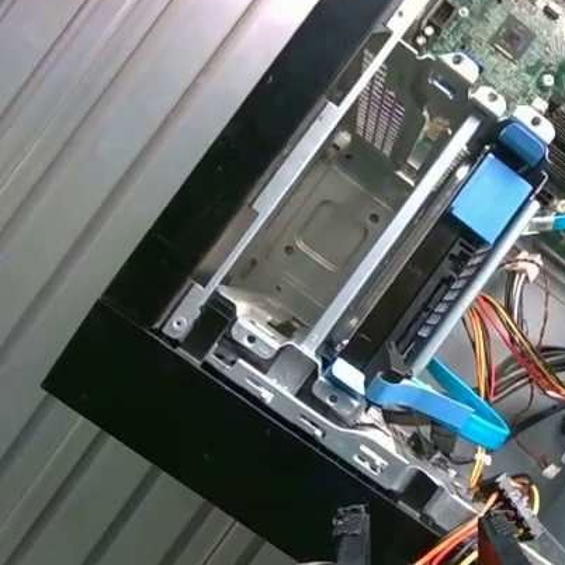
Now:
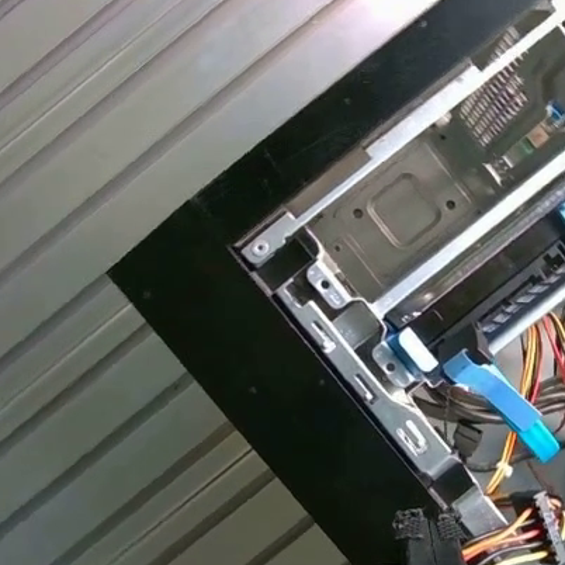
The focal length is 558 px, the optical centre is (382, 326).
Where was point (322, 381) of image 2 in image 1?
[268, 431]
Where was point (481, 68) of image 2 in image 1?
[337, 102]
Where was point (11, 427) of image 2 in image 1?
[14, 543]
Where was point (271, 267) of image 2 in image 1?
[194, 338]
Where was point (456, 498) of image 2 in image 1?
[425, 503]
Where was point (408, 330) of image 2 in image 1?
[339, 360]
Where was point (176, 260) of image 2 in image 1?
[102, 357]
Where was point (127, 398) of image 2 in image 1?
[118, 484]
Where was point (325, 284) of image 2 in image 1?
[251, 339]
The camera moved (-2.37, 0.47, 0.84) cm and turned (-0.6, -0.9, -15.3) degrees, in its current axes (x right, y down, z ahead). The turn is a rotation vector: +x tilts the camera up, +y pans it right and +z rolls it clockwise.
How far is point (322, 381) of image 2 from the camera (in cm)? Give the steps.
In image 1: (268, 431)
Lens distortion: small
With the camera's turn undone = (268, 431) rotated by (0.6, 0.9, 15.3) degrees = (254, 392)
Parallax in x = 254 - 322 = -68 px
Pixels from centre = 254 - 382 = -128 px
Depth = (focal length * move right - pixels from centre * move ahead) / parallax = (558 * (-2.37) - (-128) * 0.84) / (-68) = (-1322.46 - (-107.52)) / (-68) = -1214.94 / (-68) = 17.9 cm
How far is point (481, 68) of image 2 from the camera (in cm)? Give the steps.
In image 1: (337, 102)
Lens distortion: small
With the camera's turn undone = (337, 102) rotated by (0.6, 0.9, 15.3) degrees = (407, 93)
Parallax in x = 407 - 481 = -74 px
Pixels from centre = 407 - 382 = 25 px
Depth = (focal length * move right - pixels from centre * move ahead) / parallax = (558 * (-2.37) - 25 * 0.84) / (-74) = (-1322.46 - 21) / (-74) = -1343.46 / (-74) = 18.2 cm
